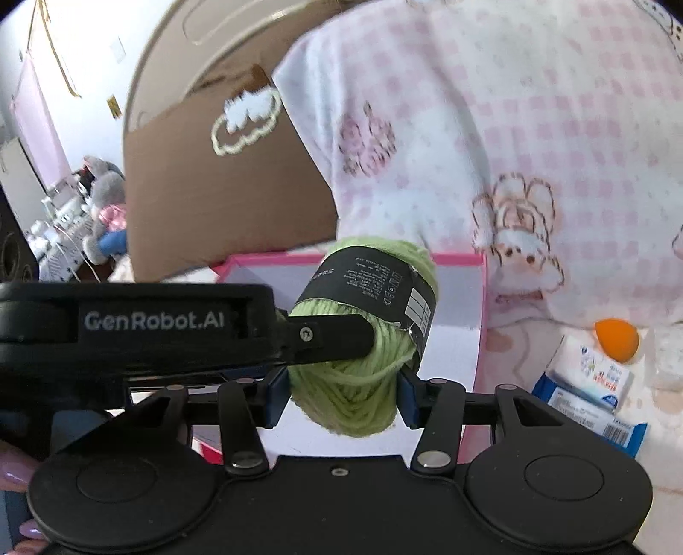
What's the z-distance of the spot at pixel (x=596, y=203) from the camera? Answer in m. 0.211 meters
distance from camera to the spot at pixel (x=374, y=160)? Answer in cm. 30.1 centimeters
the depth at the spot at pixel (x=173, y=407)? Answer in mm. 73 millimeters
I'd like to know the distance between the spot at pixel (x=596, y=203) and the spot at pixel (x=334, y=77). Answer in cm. 28.6 centimeters
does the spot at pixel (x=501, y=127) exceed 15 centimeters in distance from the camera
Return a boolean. true
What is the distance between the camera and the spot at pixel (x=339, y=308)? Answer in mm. 112 millimeters
